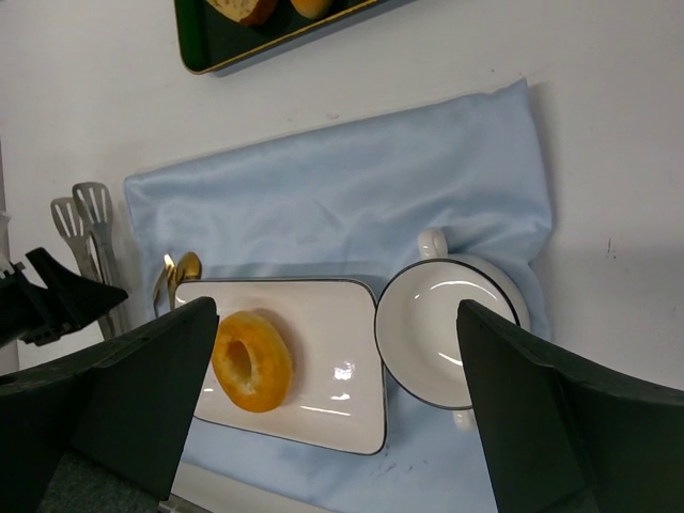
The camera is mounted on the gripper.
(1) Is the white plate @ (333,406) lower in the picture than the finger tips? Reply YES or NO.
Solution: YES
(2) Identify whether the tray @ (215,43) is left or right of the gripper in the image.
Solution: left
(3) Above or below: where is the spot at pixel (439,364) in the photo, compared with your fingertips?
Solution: below
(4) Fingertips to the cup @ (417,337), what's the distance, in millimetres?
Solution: ~204 millimetres
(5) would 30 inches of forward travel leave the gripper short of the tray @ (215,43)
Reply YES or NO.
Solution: NO
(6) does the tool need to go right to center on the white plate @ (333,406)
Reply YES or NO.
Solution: NO
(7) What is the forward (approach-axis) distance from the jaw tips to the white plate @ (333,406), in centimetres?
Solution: ~5.7 centimetres
